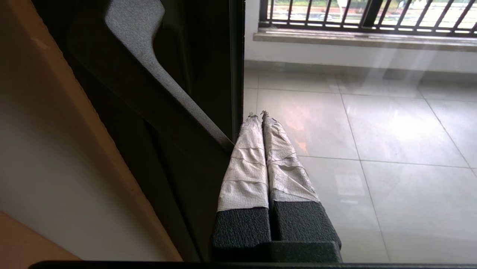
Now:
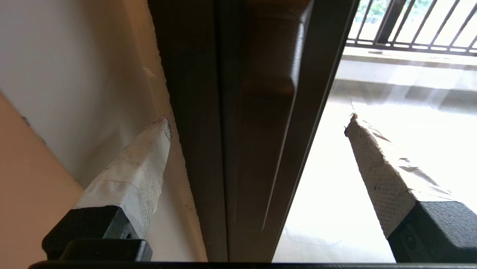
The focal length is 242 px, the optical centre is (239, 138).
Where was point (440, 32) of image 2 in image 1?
[426, 13]
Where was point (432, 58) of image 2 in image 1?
[417, 40]
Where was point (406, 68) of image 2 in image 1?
[389, 50]
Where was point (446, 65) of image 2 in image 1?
[431, 46]
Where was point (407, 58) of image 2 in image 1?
[392, 40]
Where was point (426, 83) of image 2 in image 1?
[412, 65]
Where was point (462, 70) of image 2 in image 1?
[447, 51]
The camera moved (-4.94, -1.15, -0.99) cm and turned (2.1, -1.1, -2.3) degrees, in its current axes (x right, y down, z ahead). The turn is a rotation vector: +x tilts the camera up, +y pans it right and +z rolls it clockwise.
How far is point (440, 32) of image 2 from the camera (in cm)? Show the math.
Match in image 1: (426, 13)
Lens distortion: small
Without the rotation = (426, 13) rotated by (-2.1, 1.1, 2.3) degrees = (435, 30)
Disparity in x = 435 - 440 = -5 px, too small to triangulate
Estimated depth ≈ 168.9 cm
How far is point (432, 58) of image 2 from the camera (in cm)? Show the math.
Match in image 1: (417, 40)
Lens distortion: small
Without the rotation = (417, 40) rotated by (-2.1, 1.1, 2.3) degrees = (425, 56)
Disparity in x = 425 - 432 = -7 px, too small to triangulate
Estimated depth ≈ 163.8 cm
